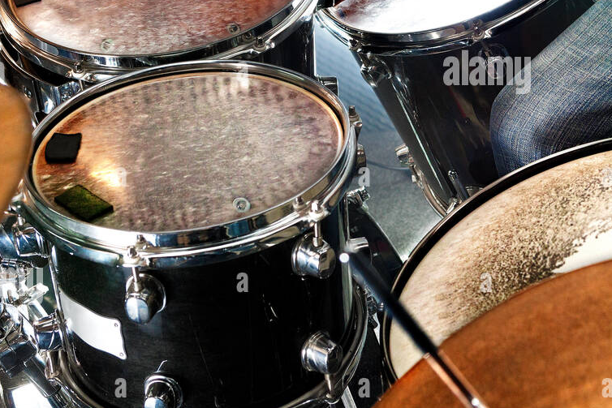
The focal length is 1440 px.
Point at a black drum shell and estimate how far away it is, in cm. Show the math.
Position in the image: (209, 332)
Edges: (66, 344), (351, 316)
Size in the image = √((351 - 66)² + (344 - 316)²) = 286 px
Real size ≈ 25.0 cm
Depth = focal length · real size / size in the image = 1440 · 25.0 / 286 = 125.9 cm
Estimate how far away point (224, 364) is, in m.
1.259
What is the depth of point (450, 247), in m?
1.229
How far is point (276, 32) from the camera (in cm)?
143.8
